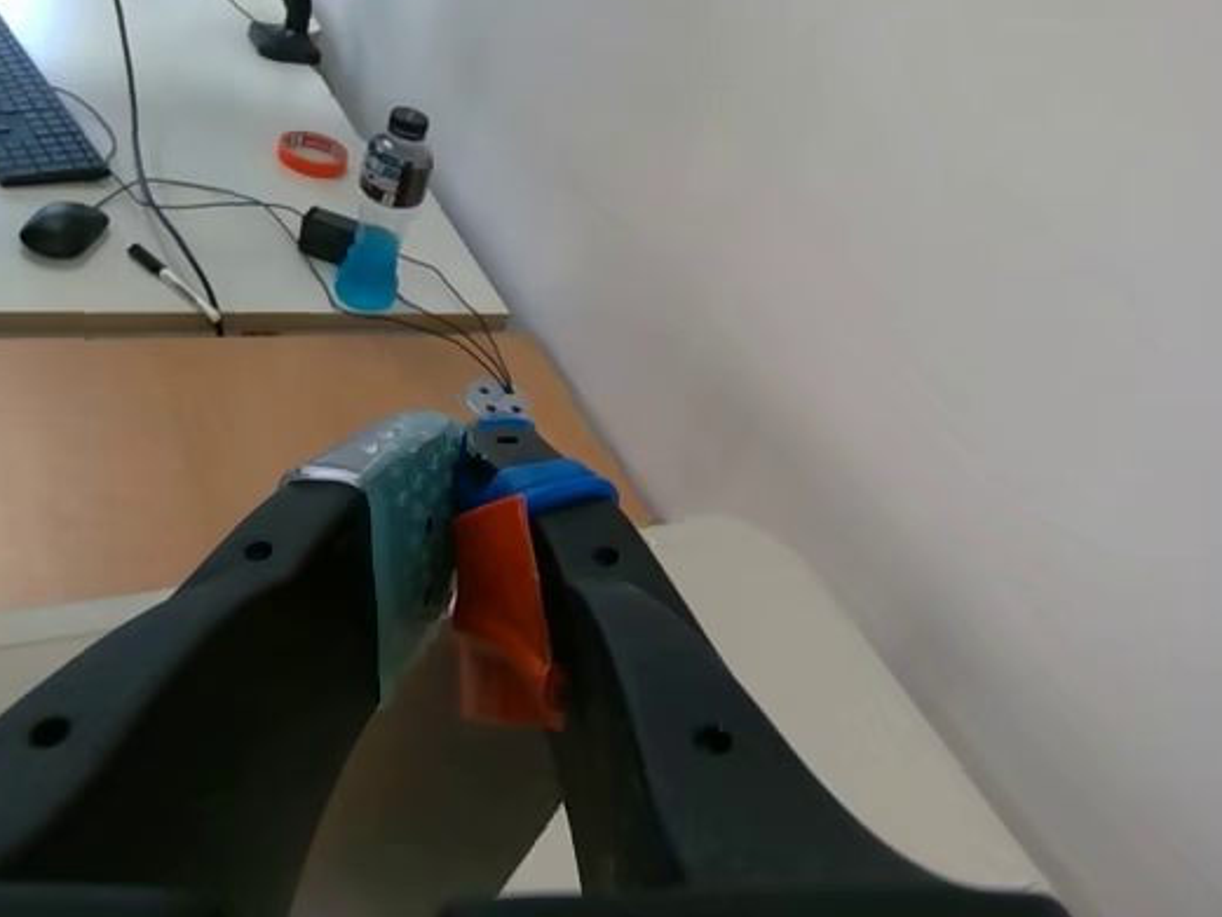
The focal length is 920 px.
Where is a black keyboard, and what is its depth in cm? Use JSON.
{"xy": [3, 92], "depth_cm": 106.0}
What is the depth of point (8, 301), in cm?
83.5
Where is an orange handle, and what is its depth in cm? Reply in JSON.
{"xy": [500, 617], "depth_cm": 10.6}
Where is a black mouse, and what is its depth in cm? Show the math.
Location: (62, 231)
Edges: (38, 254), (88, 204)
Size in the image = √((88 - 38)² + (254 - 204)²) = 71 px
Real size ≈ 7.4 cm
Depth = focal length × real size / size in the image = 920 × 7.4 / 71 = 95.9 cm
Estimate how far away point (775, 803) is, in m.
0.061
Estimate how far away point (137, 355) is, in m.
0.856
